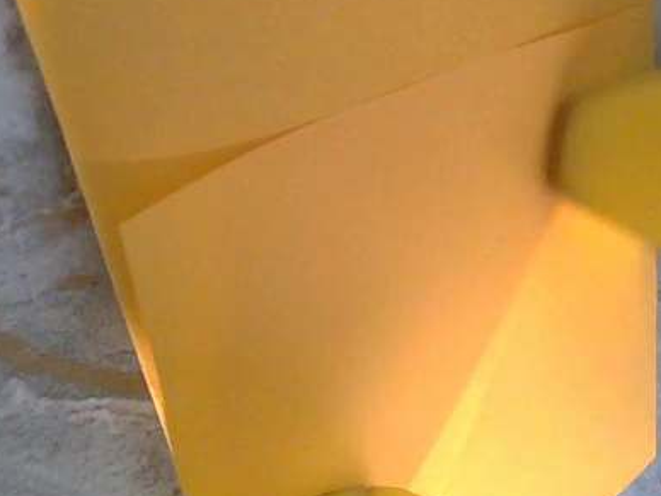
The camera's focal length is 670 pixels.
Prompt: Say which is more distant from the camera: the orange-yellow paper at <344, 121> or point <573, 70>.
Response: point <573, 70>

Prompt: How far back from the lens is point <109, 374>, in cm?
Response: roughly 6.7 centimetres

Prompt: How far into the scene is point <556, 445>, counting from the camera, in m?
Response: roughly 0.117 metres

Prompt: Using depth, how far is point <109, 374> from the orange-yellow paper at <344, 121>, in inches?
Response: roughly 1.5 inches

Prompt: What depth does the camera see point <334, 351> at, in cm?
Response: roughly 8.2 centimetres

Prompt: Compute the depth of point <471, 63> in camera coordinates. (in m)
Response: roughly 0.087 metres

